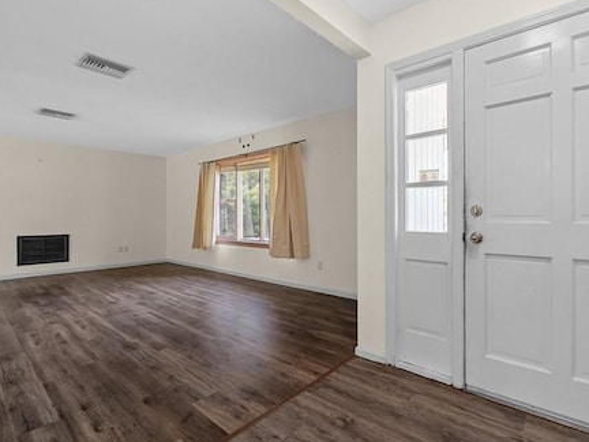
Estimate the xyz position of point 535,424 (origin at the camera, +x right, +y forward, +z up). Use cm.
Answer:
(123, 153, -103)

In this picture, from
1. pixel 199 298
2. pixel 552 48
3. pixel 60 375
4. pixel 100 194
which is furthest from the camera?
pixel 100 194

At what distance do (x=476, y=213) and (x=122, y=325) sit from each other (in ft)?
10.9

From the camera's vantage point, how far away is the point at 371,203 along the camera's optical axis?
93.5 inches

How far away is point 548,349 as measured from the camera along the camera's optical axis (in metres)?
1.57

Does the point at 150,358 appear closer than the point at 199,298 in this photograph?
Yes

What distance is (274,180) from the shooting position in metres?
5.02

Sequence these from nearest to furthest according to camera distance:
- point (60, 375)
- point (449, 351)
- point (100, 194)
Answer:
point (449, 351) < point (60, 375) < point (100, 194)

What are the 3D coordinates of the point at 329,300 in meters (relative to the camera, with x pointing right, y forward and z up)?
(0.47, 4.09, -0.99)

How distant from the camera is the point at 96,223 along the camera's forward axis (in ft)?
22.6

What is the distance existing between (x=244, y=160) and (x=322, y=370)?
4.20 m

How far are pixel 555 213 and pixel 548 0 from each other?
1126 millimetres

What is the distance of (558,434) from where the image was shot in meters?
1.44

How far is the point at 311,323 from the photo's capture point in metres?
3.25

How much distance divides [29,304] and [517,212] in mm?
5202

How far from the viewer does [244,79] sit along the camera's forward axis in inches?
134

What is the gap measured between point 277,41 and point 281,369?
8.09 feet

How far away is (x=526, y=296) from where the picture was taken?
5.39 ft

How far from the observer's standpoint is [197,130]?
546 centimetres

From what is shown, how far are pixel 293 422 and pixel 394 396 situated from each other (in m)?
0.60

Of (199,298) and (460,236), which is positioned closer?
(460,236)

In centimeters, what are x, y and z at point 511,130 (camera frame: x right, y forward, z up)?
(123, 168, 51)
